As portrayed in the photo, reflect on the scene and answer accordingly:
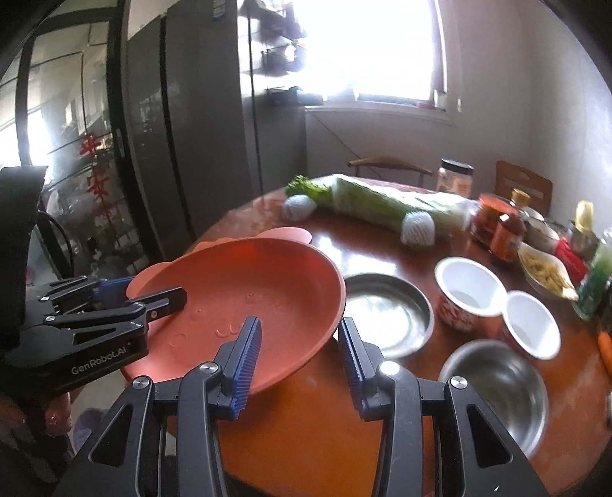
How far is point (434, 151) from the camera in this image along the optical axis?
44.01 inches

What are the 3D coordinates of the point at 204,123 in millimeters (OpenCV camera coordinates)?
(-428, -602, 838)

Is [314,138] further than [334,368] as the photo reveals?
Yes

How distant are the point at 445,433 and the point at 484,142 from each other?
5.066ft

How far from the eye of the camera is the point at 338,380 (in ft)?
0.70

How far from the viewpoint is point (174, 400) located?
60 mm

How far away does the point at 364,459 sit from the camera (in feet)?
0.47

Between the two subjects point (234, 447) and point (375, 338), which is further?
point (375, 338)

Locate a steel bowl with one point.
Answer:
(501,386)

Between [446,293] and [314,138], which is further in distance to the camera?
[314,138]

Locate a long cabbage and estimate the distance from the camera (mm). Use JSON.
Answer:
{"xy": [383, 203], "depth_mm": 420}

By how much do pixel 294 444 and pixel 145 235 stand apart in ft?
5.88

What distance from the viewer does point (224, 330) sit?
14.9 centimetres

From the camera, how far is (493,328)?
23.7cm

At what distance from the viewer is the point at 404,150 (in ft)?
3.90

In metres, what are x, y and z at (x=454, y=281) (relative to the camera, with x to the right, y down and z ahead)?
(0.211, 0.028, 0.279)

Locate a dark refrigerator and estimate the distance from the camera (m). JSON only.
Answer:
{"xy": [184, 134], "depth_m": 0.904}

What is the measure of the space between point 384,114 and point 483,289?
49.55 inches

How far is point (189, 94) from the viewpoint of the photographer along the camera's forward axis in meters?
0.77

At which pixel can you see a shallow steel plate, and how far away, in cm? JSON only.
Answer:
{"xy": [386, 314], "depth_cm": 28.1}

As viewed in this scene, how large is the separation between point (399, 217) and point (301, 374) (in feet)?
1.09
